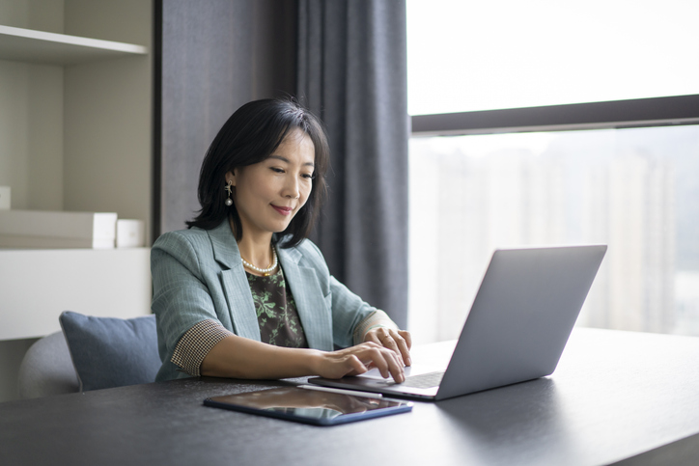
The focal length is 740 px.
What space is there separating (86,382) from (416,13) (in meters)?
1.85

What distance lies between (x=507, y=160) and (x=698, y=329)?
86cm

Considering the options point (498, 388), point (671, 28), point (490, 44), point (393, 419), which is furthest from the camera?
point (490, 44)

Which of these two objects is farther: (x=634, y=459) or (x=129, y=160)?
(x=129, y=160)

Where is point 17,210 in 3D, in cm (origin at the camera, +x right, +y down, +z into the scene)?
(-109, -7, 243)

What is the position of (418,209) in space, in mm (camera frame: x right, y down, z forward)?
(281, -94, 3014)

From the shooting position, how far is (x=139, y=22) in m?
2.48

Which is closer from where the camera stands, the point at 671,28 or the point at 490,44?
the point at 671,28

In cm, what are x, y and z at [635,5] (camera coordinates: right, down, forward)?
(89, -71, 231)

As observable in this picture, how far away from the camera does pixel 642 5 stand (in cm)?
230

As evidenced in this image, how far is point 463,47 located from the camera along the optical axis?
2.71 meters

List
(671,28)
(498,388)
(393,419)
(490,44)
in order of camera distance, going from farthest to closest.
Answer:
(490,44) → (671,28) → (498,388) → (393,419)

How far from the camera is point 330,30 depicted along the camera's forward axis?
282 centimetres

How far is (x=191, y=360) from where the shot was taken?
51.9 inches

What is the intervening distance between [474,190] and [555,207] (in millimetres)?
325

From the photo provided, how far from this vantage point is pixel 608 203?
8.18 feet

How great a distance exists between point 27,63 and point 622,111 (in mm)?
2041

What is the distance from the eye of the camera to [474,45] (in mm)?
2682

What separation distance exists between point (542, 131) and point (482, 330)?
167 cm

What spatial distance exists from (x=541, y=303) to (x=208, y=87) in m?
1.73

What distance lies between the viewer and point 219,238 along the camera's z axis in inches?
64.7

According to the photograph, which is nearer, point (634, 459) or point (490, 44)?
point (634, 459)

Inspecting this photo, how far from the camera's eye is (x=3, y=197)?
2.52 metres
